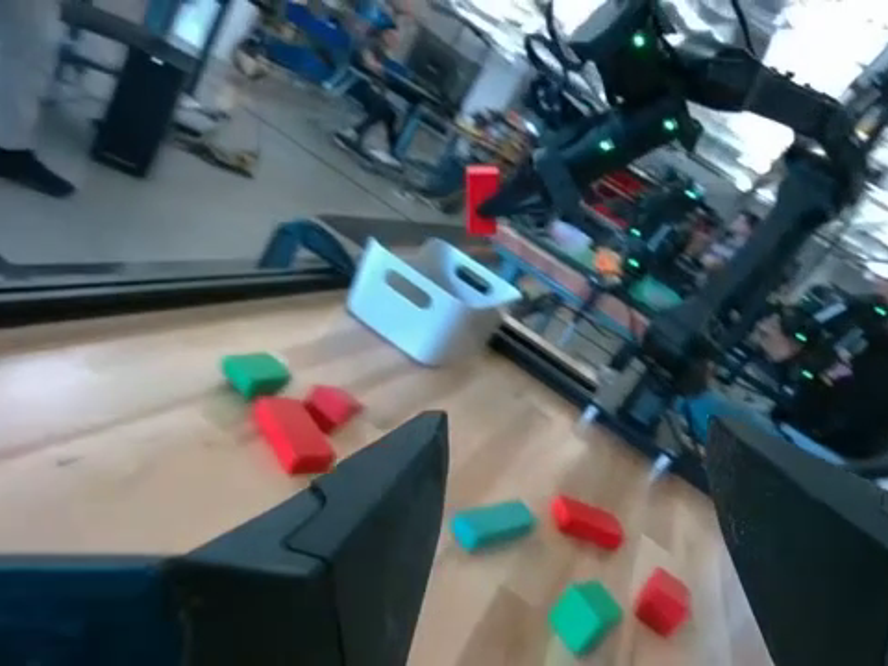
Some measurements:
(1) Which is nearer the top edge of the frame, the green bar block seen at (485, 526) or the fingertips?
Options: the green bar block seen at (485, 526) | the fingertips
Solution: the fingertips
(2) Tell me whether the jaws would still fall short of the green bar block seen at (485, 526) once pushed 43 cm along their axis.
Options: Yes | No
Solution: No
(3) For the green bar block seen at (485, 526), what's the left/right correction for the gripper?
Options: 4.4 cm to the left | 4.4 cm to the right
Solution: 4.4 cm to the left
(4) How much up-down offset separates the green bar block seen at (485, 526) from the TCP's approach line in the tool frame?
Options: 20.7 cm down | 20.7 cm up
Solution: 20.7 cm down
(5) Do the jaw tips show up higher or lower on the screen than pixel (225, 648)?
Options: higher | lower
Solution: higher
